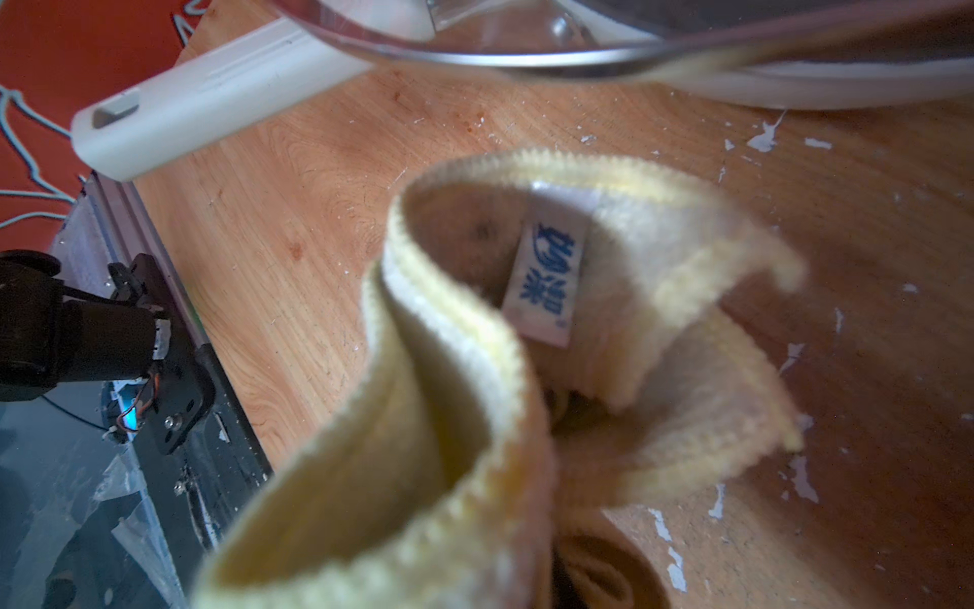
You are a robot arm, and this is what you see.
[request] How far are the gripper fingertips from the wooden board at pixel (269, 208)?
[reply] 31.0 centimetres
